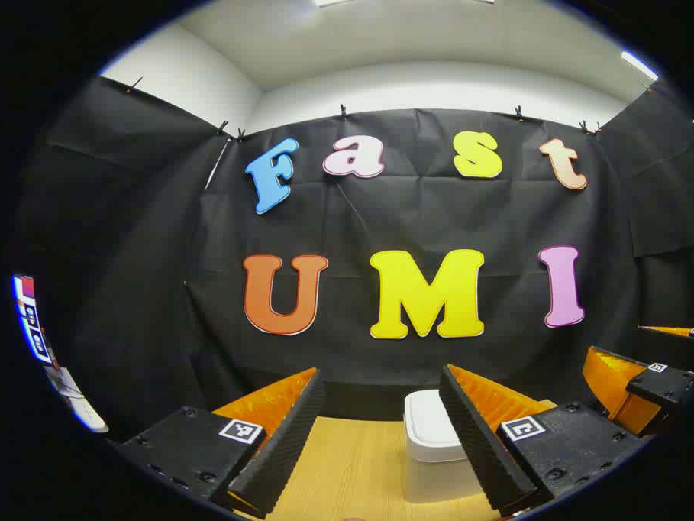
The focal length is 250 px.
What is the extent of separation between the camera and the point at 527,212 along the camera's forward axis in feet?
1.74

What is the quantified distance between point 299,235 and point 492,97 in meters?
1.00

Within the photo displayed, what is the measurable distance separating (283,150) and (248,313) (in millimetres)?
607

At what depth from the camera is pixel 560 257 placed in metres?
0.47

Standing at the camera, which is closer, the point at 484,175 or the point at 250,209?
the point at 484,175

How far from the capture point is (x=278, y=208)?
27.37 inches

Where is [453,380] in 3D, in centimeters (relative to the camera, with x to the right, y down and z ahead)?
(5.6, 7.5, 10.9)

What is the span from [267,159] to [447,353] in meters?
0.88

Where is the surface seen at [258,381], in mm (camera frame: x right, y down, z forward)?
(-276, 394, 596)

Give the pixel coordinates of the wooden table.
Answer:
(350,476)

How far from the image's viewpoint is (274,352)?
0.60 metres

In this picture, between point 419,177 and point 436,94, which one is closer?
point 419,177

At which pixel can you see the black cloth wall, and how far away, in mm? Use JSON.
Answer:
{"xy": [418, 293], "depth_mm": 563}

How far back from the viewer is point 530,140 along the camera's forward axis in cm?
55.9

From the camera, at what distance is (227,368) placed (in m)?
0.62

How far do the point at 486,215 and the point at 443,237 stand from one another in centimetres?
15.3

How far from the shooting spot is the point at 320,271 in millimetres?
623

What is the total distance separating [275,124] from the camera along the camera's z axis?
2.905ft

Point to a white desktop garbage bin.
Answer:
(431, 444)

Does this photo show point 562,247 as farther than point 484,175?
No
